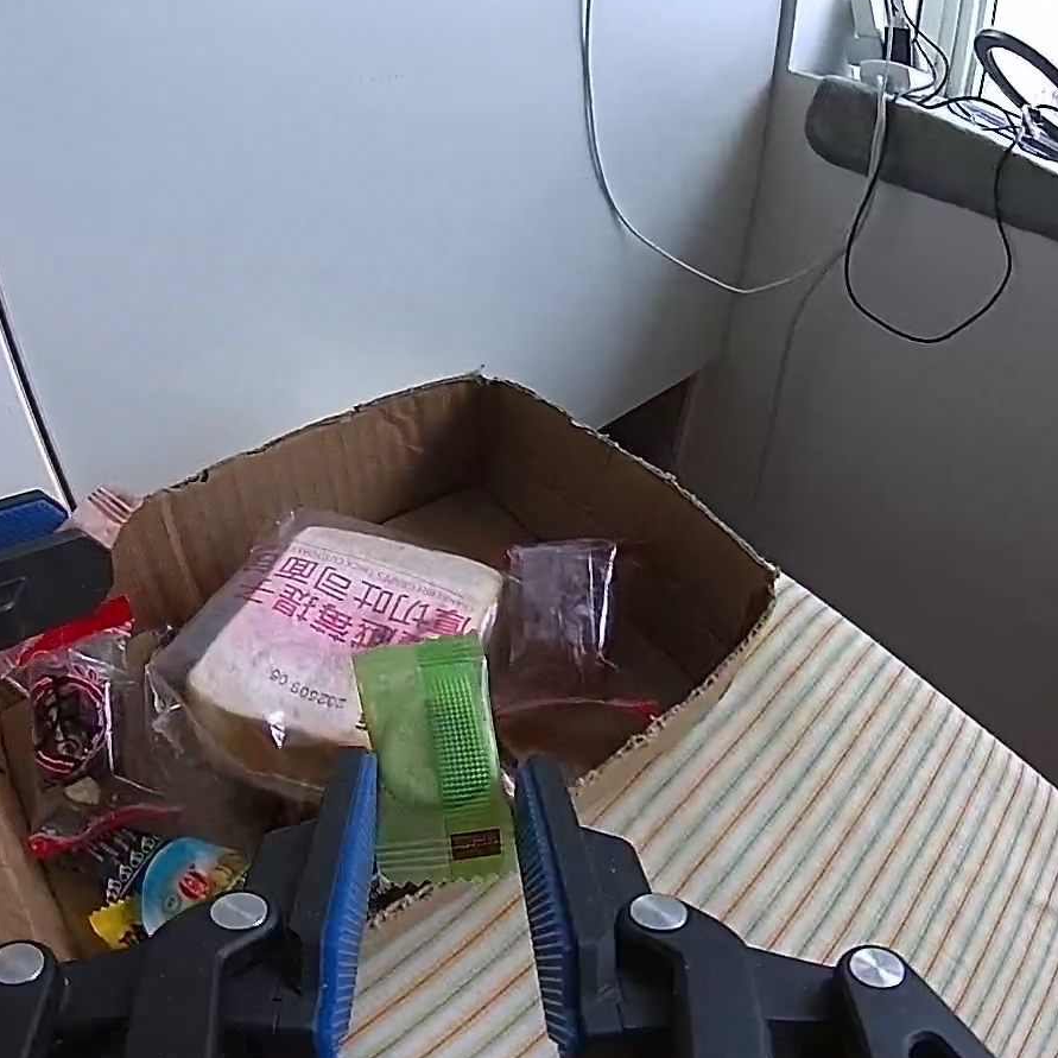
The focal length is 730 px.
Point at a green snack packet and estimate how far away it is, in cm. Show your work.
Pixel: (423, 697)
Endpoints: (420, 642), (448, 881)
Apparent span = √((448 - 420)² + (881 - 642)²) = 241 px
True span ≈ 4.3 cm
Distance = focal length · true span / apparent span = 730 · 4.3 / 241 = 13.0 cm
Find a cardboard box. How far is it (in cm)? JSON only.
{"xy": [476, 467], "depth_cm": 33.7}
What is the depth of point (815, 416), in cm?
62.0
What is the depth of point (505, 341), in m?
0.46
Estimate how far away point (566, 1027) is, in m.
0.07
